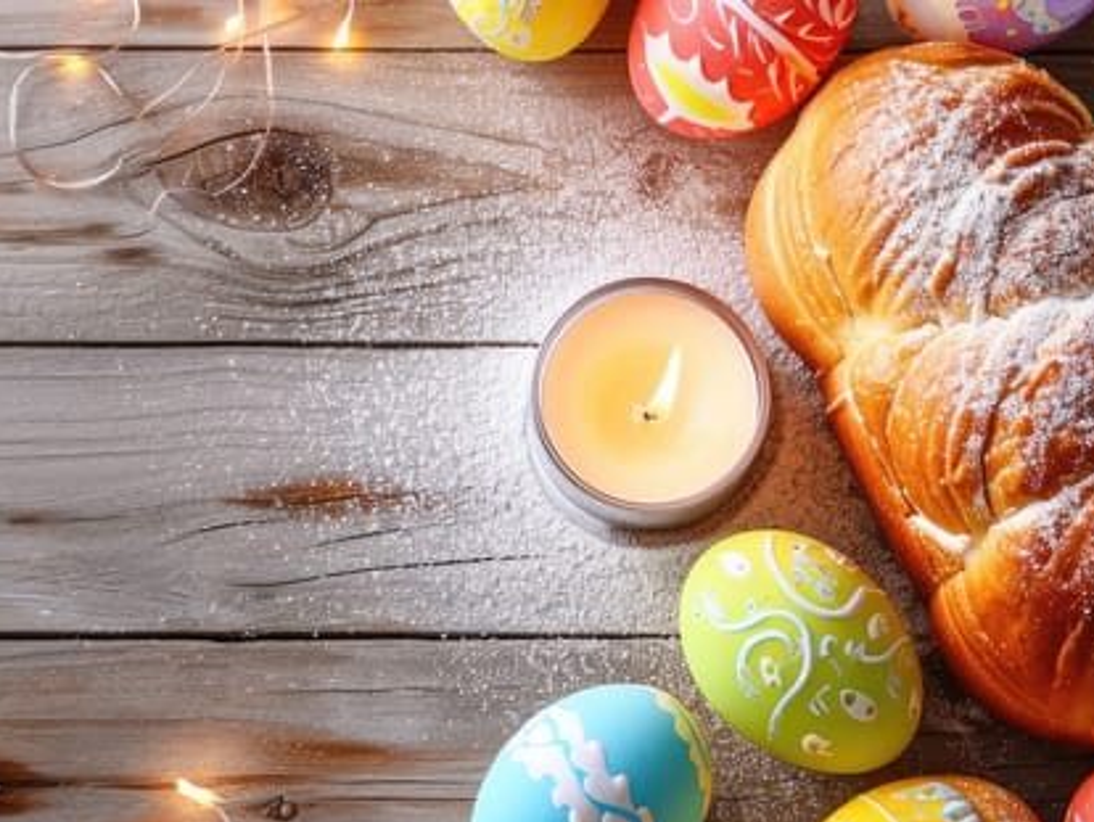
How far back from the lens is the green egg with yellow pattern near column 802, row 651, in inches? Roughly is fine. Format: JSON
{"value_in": 15}
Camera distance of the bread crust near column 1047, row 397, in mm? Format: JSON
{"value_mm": 393}
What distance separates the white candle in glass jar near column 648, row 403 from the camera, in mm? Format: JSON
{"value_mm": 436}
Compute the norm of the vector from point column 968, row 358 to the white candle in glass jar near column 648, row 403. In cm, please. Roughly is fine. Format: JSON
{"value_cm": 7}
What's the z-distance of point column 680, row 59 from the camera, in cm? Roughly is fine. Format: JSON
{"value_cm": 43}
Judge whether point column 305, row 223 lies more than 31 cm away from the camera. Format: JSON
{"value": true}
